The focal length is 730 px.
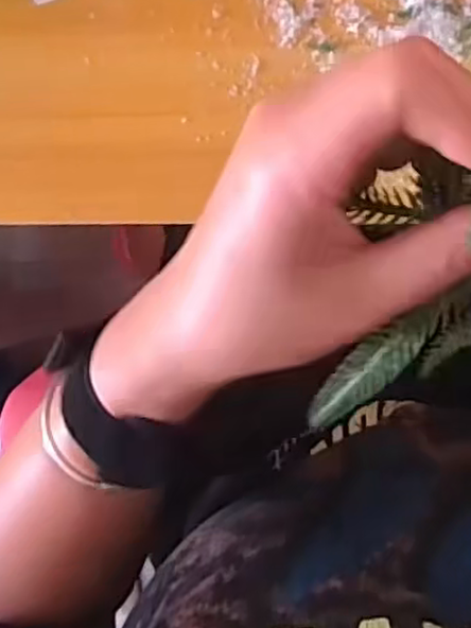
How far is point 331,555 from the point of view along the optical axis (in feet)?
0.785

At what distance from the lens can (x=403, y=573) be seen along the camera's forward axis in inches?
9.18

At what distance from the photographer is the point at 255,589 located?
0.236 meters

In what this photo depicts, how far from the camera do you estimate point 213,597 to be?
0.238m

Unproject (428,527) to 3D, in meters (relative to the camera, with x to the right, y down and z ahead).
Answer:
(0.062, 0.066, 0.245)

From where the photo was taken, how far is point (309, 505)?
0.846 feet

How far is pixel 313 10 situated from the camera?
0.355 metres

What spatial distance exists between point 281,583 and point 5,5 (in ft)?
1.032

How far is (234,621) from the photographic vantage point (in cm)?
23.1

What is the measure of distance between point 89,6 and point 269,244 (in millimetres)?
254

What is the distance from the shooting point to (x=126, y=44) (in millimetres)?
371

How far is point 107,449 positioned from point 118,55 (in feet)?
0.706

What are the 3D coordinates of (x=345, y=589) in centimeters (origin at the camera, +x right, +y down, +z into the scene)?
(3.3, 7.8, 22.9)

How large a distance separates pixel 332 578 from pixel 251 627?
0.027m

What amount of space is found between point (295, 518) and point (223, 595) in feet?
0.109

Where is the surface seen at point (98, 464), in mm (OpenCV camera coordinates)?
(-46, 48, 262)

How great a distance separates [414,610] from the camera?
0.222m
